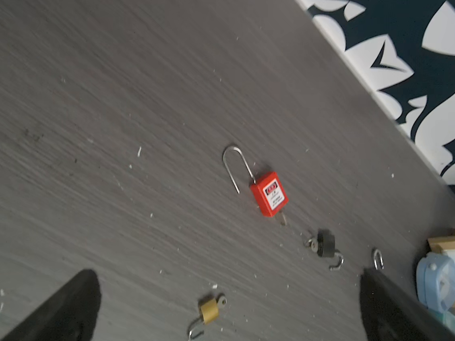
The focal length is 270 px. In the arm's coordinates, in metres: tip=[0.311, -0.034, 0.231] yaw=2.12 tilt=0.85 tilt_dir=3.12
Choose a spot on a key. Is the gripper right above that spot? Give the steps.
Key: at (282, 220)
Where the gripper would land: (108, 228)
Offset right in the image: about 0.241 m
Offset up in the image: about -0.001 m
Image right, in the arm's axes = (cos(yaw), sin(yaw)) = (cos(2.12), sin(2.12)) = (-0.522, 0.853)
Image up, in the arm's axes = (-sin(yaw), cos(yaw)) = (-0.853, -0.522)
Move = offset right * image right + offset up * image up = 0.241 * (-0.522, 0.853) + (-0.001) * (-0.853, -0.522) = (-0.125, 0.206) m
New position = tip + move = (0.311, -0.034) + (-0.125, 0.206) = (0.186, 0.172) m
Length of the move = sqrt((-0.125)^2 + 0.206^2) = 0.241 m
Lined up (within 0.02 m)? 0.241 >= 0.02, so no
